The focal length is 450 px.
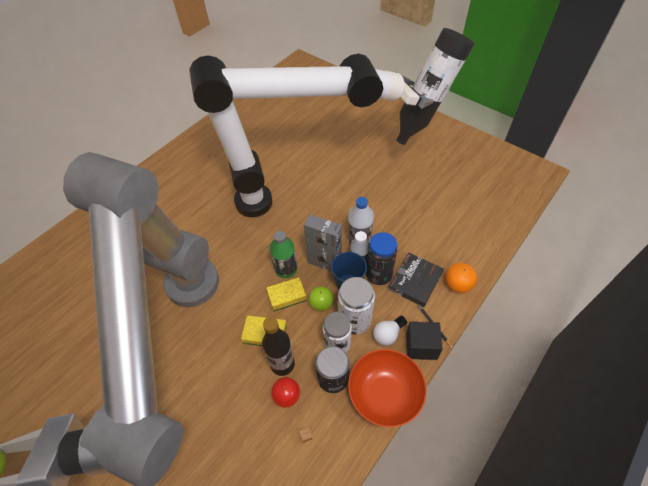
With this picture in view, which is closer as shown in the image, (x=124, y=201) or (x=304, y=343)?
(x=124, y=201)

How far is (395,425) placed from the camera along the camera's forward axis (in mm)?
959

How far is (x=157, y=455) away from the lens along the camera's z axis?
0.722 metres

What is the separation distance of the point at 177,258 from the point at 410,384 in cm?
60.8

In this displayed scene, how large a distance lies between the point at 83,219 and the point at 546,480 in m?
1.405

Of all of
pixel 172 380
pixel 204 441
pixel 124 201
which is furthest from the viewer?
pixel 172 380

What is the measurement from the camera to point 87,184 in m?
0.783

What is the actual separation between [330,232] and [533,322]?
1.469 m

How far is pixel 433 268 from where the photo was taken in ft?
3.962

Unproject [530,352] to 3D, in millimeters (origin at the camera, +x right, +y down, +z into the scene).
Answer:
(932, 496, 2044)

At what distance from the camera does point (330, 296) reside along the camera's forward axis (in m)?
1.144

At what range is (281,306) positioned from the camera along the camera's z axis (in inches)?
45.93

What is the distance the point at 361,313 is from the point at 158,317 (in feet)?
1.760

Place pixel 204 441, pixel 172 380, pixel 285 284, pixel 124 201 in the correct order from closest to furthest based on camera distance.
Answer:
pixel 124 201
pixel 204 441
pixel 172 380
pixel 285 284

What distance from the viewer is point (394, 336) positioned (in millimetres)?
1079

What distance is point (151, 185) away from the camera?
84.1cm

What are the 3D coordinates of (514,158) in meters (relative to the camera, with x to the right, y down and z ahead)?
(0.617, -0.274, 1.461)

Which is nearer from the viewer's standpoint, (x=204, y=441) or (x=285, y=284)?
(x=204, y=441)

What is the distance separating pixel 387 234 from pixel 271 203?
16.37 inches

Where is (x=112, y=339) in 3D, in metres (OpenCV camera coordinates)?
(-0.347, 0.159, 0.744)

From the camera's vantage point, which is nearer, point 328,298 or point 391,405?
point 391,405

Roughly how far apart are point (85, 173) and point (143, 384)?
376 mm

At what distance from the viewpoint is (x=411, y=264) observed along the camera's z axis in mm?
1217
